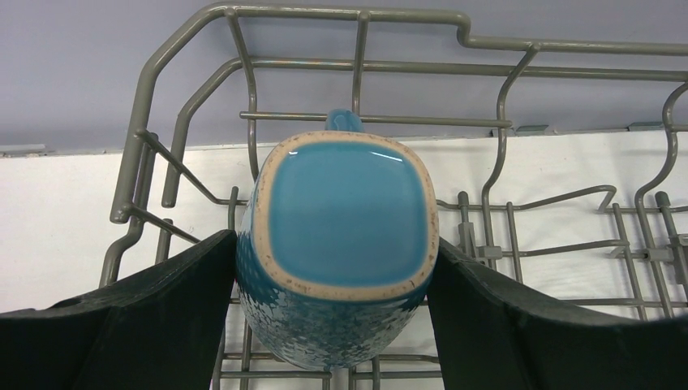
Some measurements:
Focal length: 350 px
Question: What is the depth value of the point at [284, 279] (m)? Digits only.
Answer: 0.091

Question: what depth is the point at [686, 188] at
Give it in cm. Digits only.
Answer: 22.7

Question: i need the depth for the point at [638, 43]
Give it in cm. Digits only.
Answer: 16.0

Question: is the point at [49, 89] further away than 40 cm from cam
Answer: No

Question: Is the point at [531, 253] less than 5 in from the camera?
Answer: No

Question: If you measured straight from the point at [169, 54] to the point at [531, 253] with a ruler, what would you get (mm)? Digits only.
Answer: 217

